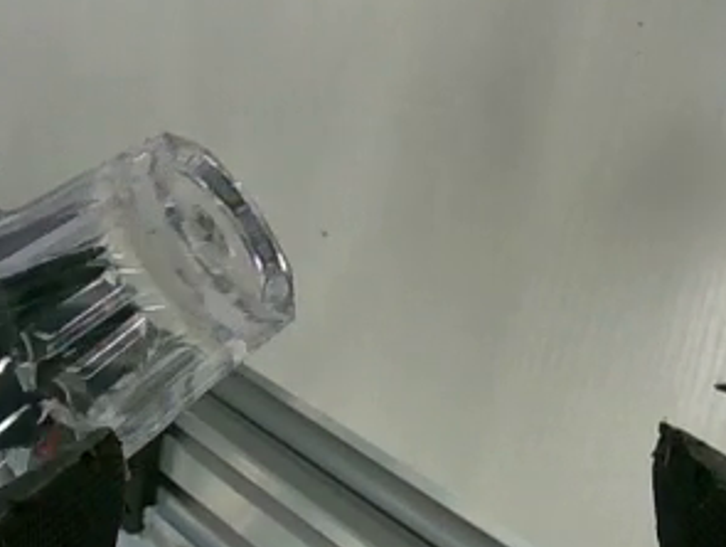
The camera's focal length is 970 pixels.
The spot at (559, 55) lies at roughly 29.5 centimetres from the camera.
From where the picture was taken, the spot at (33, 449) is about 19.0 centimetres away.
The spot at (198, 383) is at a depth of 19.3 centimetres.
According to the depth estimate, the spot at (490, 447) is 33.1 centimetres from the camera.
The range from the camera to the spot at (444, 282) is 33.8 centimetres.
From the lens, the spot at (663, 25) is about 27.0 centimetres away.
